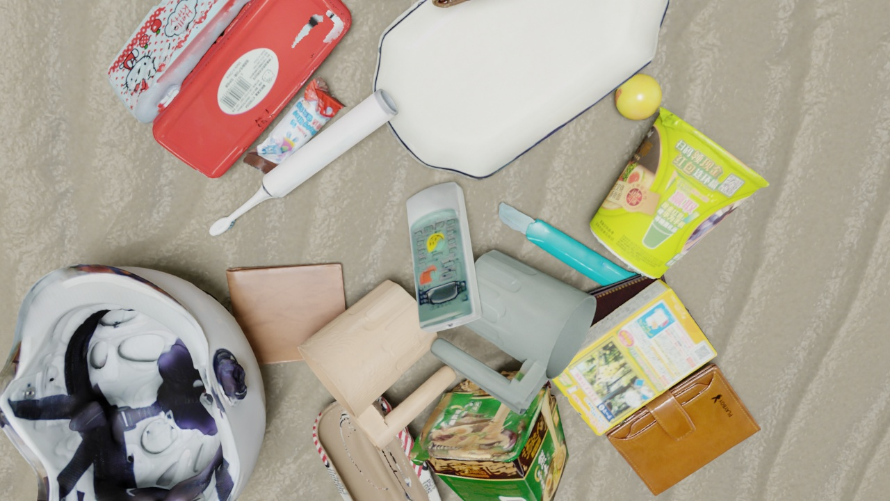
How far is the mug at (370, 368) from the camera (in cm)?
59.5
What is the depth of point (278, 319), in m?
0.628
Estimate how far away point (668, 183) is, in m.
0.508
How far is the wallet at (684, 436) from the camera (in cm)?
65.0
